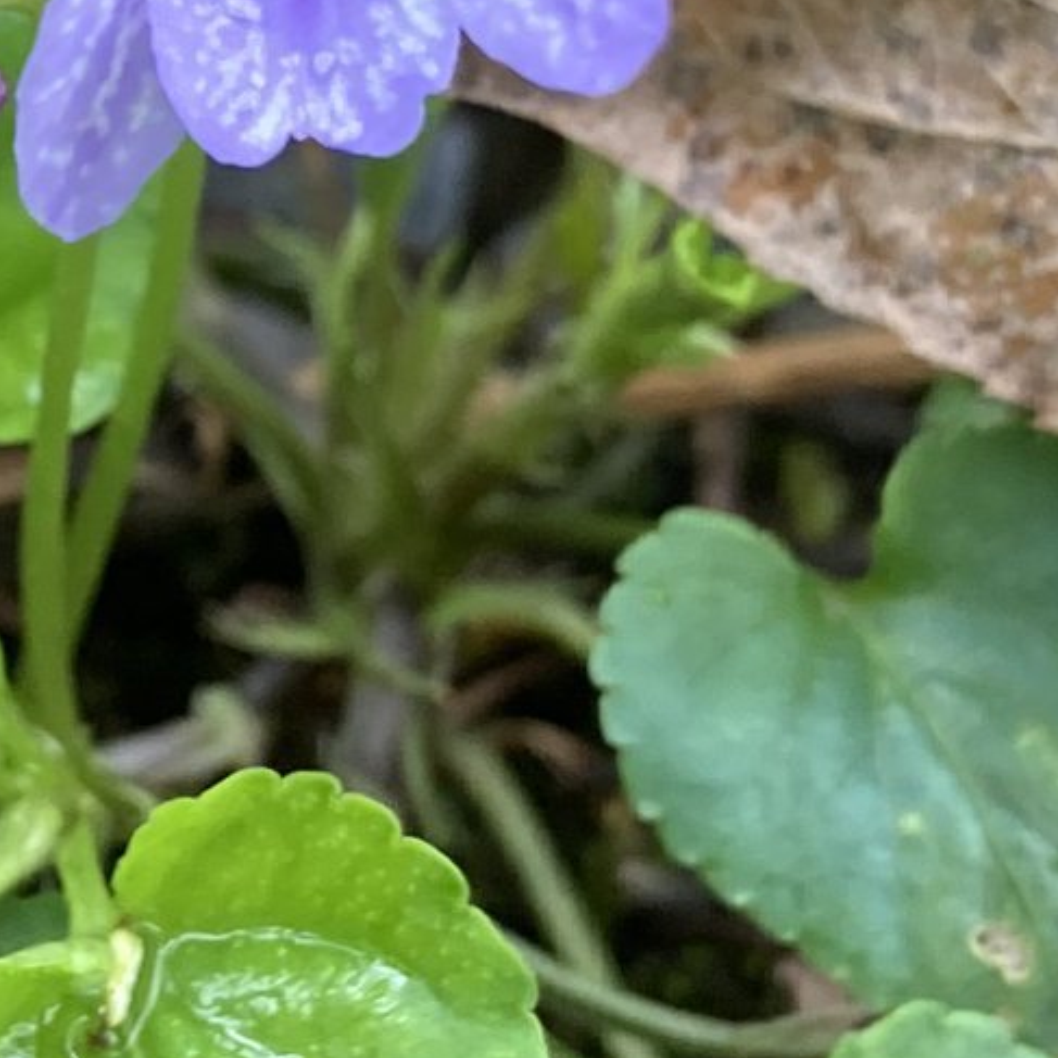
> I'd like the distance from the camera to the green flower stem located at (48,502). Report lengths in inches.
3.6 inches from the camera.
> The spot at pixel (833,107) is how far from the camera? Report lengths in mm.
96 millimeters, roughly.
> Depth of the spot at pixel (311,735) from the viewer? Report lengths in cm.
Estimated at 10.7 centimeters.
